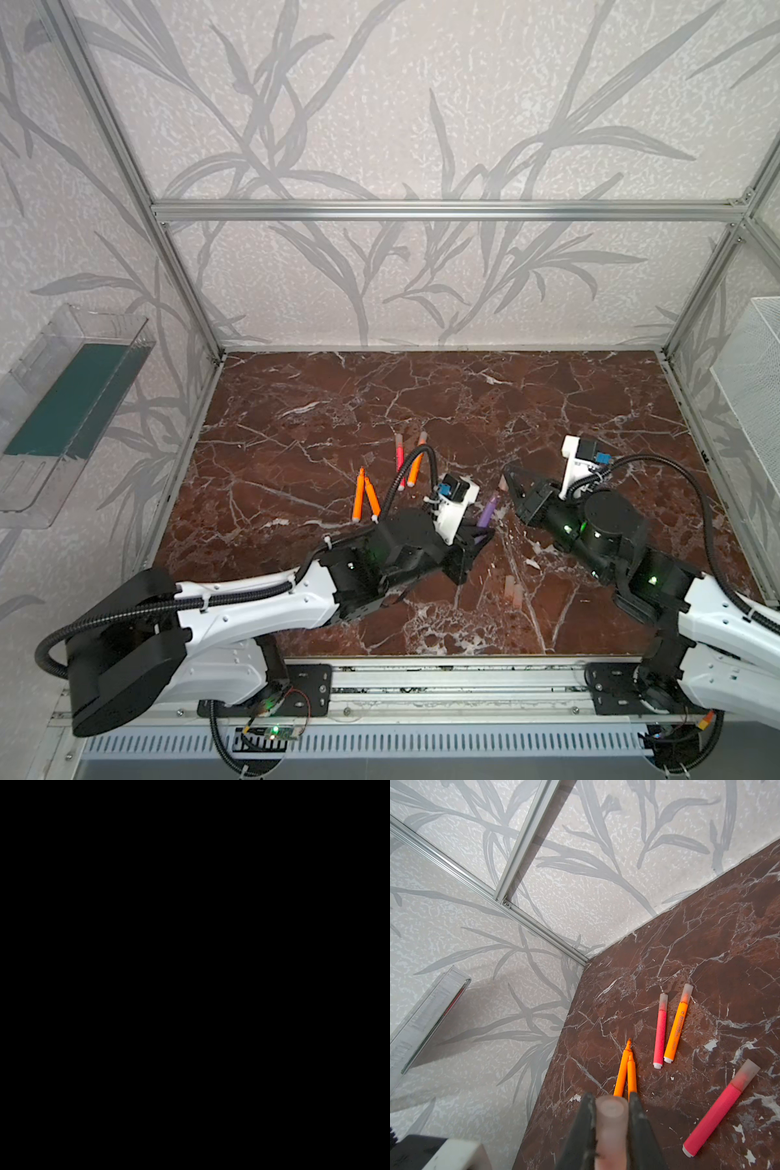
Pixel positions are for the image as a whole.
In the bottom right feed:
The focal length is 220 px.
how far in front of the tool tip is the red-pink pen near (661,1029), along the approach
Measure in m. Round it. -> Approximately 0.25m.
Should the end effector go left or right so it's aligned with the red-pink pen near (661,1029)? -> Right.
